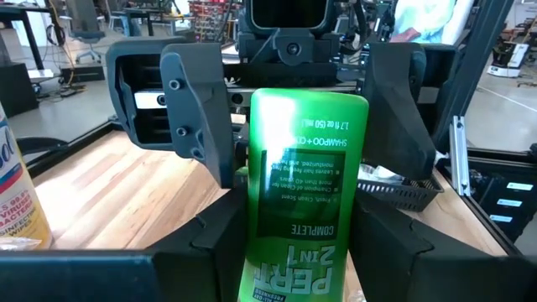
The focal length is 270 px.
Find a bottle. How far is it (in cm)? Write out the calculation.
Pixel: (304, 201)
Endpoints: (248, 194), (352, 201)
Size in the image = √((352 − 248)² + (201 − 194)²) = 104 px
Physical size ≈ 3.5 cm
Depth = focal length × physical size ÷ size in the image = 270 × 3.5 ÷ 104 = 9.1 cm
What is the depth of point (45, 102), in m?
3.17
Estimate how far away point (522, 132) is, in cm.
273.4
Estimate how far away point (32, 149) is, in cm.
46.5
